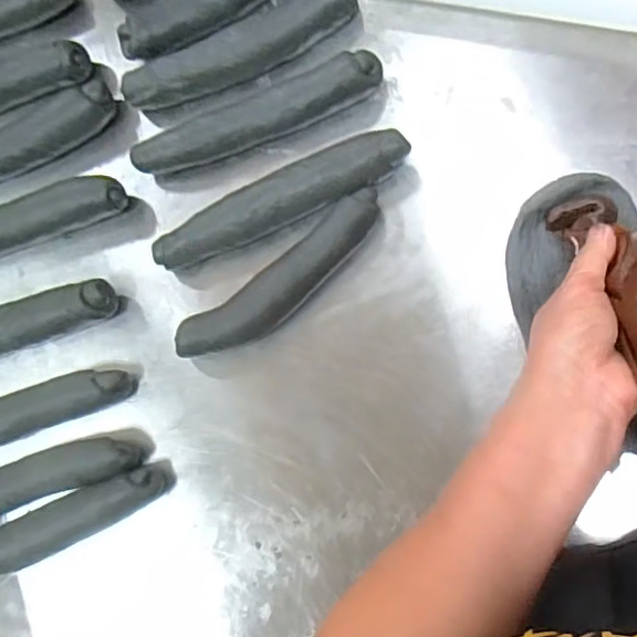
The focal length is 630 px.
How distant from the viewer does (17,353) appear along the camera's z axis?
0.47 m

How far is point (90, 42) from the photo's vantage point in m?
0.49

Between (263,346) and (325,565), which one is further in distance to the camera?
(263,346)

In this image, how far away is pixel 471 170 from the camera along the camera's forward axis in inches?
16.33

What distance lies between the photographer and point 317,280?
418 millimetres

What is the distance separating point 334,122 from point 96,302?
196 mm

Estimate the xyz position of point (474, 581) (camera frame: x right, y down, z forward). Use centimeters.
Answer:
(7.3, 12.1, 26.9)

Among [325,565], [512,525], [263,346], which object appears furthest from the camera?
[263,346]

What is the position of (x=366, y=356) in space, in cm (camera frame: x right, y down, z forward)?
(3.5, 2.7, 41.0)

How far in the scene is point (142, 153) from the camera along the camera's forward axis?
46.1cm

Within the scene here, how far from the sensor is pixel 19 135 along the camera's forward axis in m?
0.48

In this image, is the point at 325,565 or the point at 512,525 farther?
the point at 325,565

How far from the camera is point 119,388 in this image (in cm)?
44.6

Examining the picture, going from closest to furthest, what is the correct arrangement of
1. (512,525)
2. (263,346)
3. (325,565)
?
(512,525)
(325,565)
(263,346)

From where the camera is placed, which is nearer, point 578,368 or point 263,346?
point 578,368

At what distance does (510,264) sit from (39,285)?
0.33m

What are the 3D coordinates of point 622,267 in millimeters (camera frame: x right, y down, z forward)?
(161, -26, 318)

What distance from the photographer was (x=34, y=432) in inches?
17.73

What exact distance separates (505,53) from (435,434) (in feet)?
0.82

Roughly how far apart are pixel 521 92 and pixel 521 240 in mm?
101

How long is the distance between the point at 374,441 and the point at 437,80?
9.41 inches

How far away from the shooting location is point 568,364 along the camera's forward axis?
0.29 meters
